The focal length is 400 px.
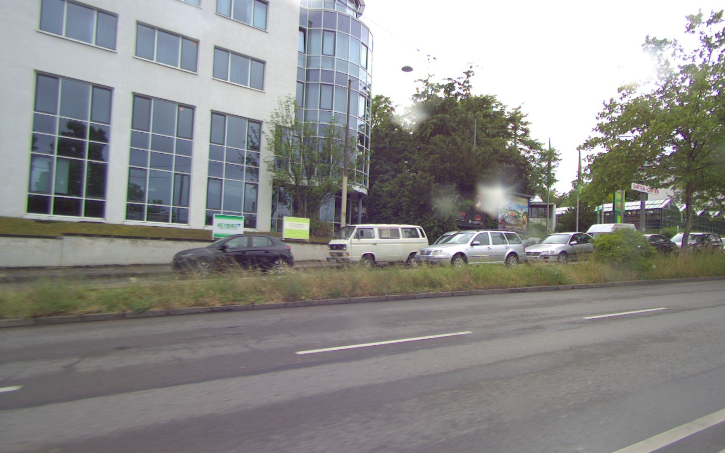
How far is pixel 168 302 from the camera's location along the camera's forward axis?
7.95m

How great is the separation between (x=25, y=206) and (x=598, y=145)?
84.4ft

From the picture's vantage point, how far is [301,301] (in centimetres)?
898

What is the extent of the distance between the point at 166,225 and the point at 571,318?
58.8ft

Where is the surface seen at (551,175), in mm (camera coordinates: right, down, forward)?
(15663, -4034, 32683)

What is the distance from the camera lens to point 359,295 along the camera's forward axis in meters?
9.63

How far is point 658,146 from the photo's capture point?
1619cm

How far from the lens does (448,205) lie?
80.0ft

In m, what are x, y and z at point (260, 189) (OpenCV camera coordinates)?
(-5.79, -2.01, 22.86)

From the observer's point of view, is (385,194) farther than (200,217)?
Yes

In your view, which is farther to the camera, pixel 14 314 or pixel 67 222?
pixel 67 222

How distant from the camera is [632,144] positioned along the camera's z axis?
17.8 meters

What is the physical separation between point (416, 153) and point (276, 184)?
13.3m

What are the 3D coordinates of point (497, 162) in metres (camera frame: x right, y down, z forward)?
(9.17, -4.16, 26.90)

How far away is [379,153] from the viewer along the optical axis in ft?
105

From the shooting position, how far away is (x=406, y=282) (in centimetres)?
1077

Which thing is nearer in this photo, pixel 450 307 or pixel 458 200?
pixel 450 307

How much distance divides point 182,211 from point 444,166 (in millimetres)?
15434

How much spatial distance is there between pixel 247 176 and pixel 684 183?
2183 cm

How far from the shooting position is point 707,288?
1238 cm

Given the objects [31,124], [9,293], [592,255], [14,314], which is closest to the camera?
[14,314]

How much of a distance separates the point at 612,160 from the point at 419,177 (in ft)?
39.7

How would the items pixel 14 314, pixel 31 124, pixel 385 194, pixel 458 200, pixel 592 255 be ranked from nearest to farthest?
pixel 14 314, pixel 592 255, pixel 31 124, pixel 458 200, pixel 385 194
